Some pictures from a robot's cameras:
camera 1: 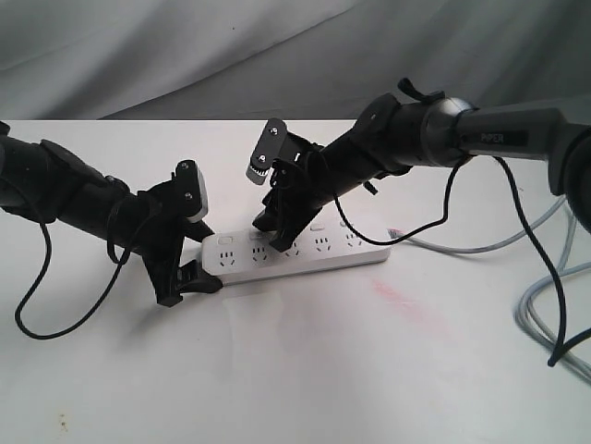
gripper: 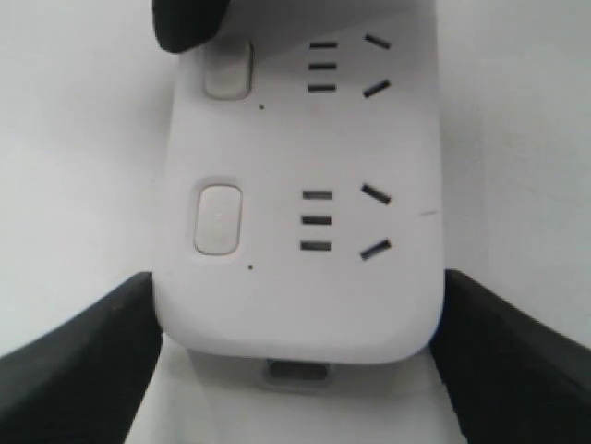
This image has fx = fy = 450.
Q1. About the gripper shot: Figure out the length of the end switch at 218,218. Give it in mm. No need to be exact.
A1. That's around 18 mm.

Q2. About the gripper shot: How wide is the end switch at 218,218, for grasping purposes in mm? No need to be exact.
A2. Best guess: 11 mm.

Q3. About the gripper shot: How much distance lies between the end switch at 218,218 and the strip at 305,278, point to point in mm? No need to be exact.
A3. Around 27 mm, point to point.

